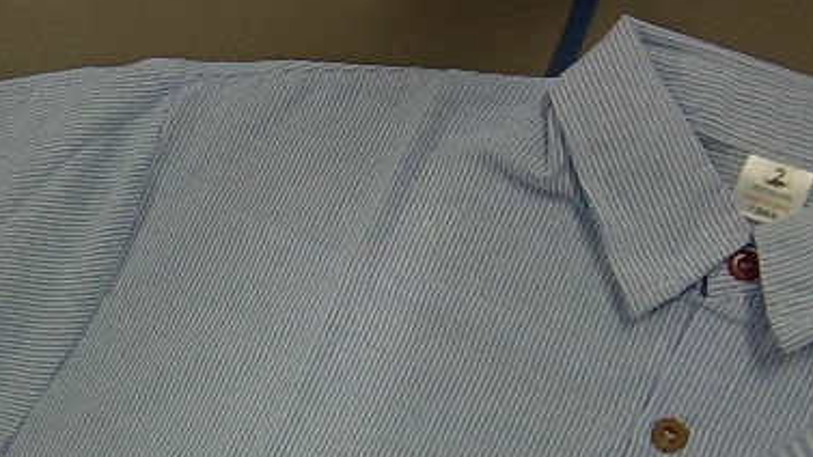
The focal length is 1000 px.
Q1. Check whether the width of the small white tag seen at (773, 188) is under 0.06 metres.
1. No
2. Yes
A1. 2. Yes

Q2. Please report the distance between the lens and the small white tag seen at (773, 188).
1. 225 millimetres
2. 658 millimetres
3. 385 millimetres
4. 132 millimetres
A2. 3. 385 millimetres

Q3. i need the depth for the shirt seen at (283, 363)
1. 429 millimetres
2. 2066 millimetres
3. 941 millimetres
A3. 1. 429 millimetres

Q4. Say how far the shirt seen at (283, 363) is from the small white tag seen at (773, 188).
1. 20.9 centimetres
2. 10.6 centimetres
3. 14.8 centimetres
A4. 1. 20.9 centimetres

